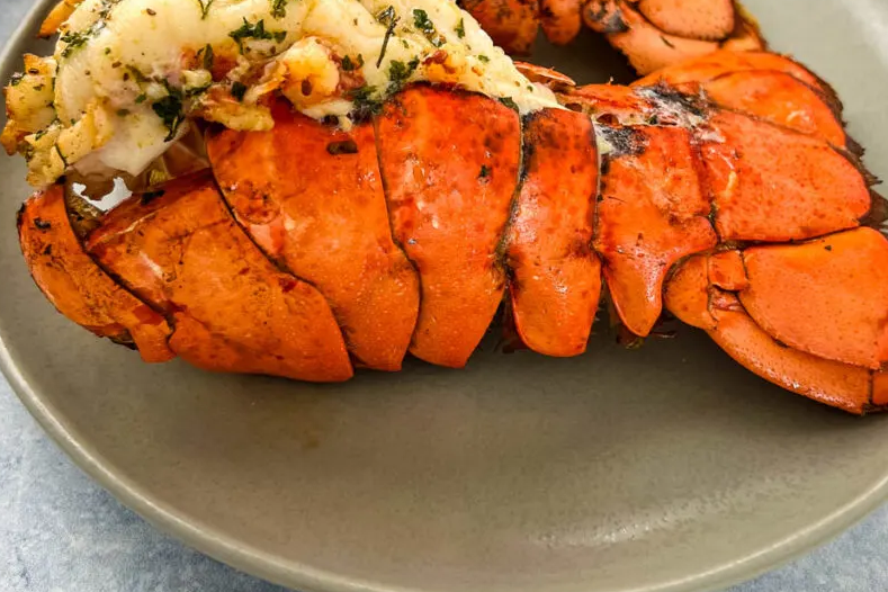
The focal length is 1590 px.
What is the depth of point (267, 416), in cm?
31.7
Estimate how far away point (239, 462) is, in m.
0.307
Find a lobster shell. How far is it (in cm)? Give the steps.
Location: (518, 239)
Edge pixels: (26, 245), (884, 218)
Span in pixels = √((884 - 26)² + (245 - 218)²) = 858 px
True span ≈ 17.0 cm
Depth = focal length · true span / span in pixels = 1590 · 17.0 / 858 = 31.5 cm
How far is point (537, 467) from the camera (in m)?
0.313
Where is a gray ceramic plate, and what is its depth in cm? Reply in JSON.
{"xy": [556, 427], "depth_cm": 32.2}
